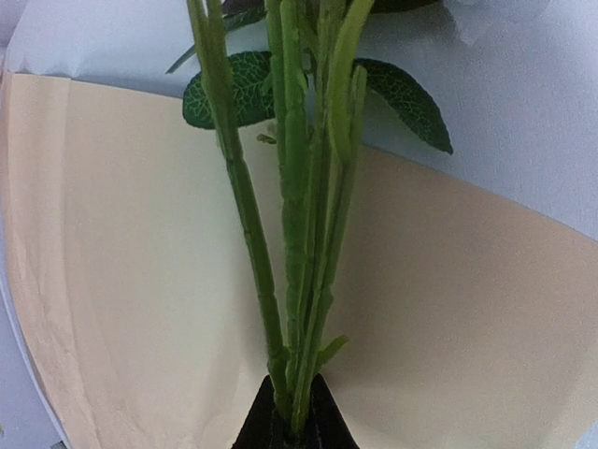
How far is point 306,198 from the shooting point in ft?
0.216

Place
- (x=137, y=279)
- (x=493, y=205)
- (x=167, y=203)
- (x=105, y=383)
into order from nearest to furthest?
(x=493, y=205) < (x=167, y=203) < (x=137, y=279) < (x=105, y=383)

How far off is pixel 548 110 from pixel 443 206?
0.113ft

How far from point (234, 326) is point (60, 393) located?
39.3 cm

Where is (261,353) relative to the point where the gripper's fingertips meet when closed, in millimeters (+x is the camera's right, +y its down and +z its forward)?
(-13, -7, 11)

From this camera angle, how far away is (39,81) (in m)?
0.182

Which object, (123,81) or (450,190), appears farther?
(123,81)

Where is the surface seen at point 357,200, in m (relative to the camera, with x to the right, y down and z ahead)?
(0.016, -0.006, 0.079)

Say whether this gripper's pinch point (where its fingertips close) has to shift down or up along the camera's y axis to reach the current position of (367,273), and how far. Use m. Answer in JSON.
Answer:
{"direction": "up", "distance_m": 0.039}

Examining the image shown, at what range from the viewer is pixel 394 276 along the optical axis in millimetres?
78

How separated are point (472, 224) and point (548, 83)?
3.8 cm

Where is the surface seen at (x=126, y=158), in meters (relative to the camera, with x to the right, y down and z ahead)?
(-0.072, -0.029, 0.125)

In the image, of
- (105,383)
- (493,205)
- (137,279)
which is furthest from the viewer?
(105,383)

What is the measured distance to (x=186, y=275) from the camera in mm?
116

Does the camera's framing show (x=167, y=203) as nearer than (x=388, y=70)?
No

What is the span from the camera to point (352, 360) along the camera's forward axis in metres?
0.087

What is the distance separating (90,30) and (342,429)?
213 millimetres

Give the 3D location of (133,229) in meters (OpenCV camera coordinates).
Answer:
(-0.070, 0.002, 0.130)

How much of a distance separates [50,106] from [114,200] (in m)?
0.116

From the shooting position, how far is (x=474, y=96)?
0.061 m

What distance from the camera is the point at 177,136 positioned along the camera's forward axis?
0.351ft

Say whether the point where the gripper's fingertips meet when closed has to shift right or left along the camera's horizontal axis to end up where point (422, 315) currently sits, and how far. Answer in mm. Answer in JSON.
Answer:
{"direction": "right", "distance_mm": 31}

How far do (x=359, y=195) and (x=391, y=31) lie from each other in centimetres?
4.2

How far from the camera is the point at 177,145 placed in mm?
108

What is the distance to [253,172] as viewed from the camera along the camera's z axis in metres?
0.084

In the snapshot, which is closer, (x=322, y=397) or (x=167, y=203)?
(x=322, y=397)

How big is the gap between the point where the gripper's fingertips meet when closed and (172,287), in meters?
0.063
